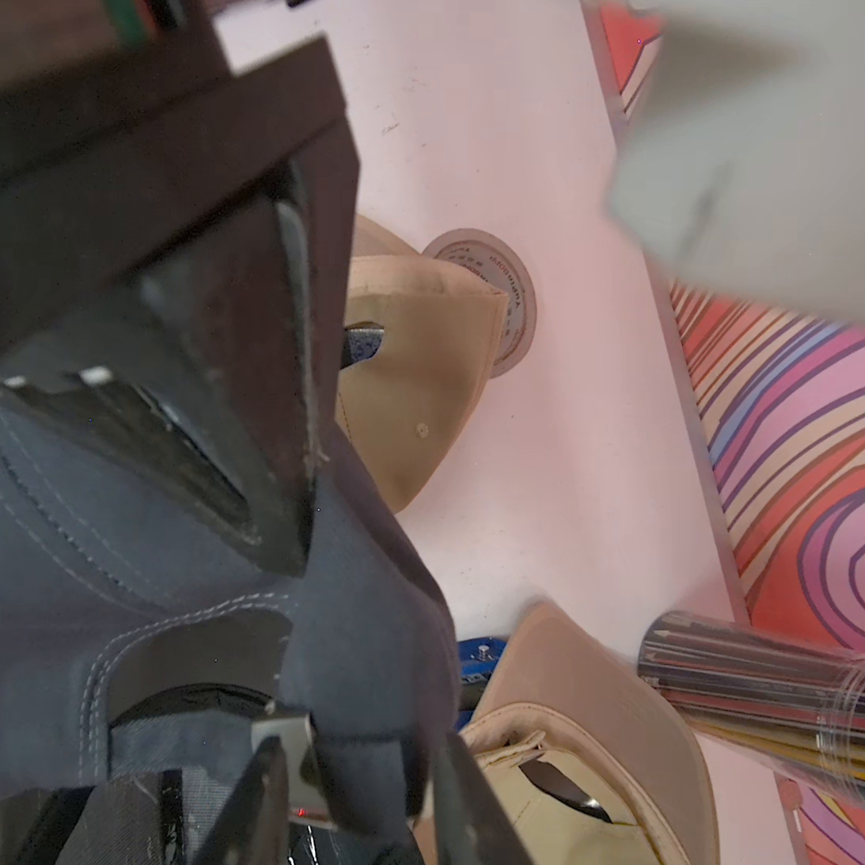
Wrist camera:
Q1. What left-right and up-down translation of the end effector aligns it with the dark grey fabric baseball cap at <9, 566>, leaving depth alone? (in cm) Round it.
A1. 8 cm left and 1 cm up

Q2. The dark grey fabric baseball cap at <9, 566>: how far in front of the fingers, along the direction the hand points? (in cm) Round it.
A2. ~3 cm

